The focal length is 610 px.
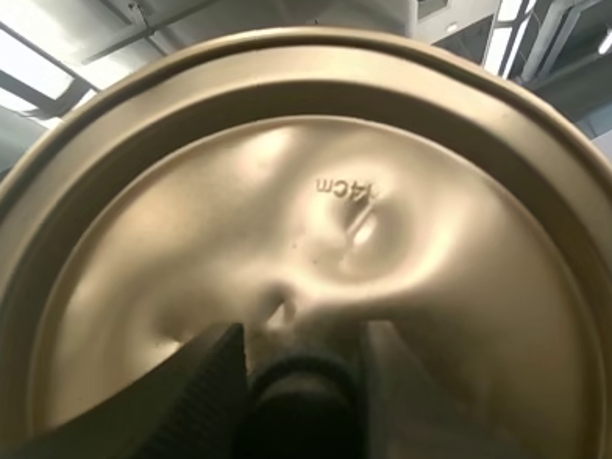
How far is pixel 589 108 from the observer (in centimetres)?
388.5

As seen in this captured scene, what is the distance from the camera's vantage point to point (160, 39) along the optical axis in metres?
1.75

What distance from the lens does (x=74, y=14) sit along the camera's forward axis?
1.57 meters

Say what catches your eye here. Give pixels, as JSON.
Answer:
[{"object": "gold lid", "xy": [481, 277]}]

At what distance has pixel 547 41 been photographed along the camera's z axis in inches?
135.25

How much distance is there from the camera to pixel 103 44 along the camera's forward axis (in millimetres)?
1708
